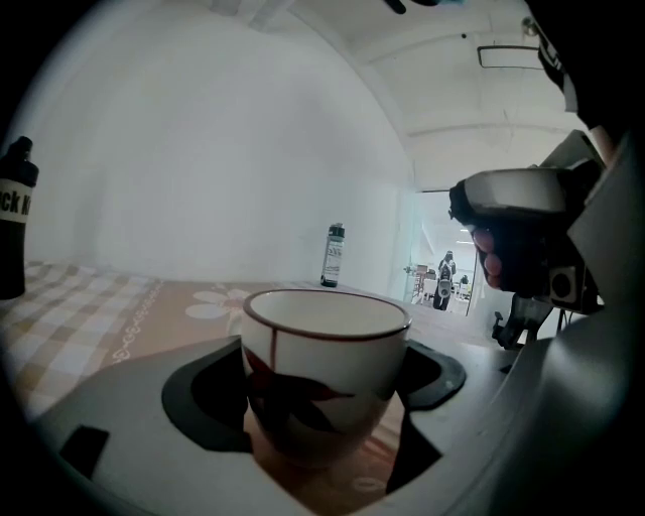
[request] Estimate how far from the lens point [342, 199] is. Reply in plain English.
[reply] I'd say 0.751 m.
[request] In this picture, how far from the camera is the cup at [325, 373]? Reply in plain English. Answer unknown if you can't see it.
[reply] The cup at [325, 373] sits about 0.063 m away.
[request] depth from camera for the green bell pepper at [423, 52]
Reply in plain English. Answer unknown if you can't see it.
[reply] unknown
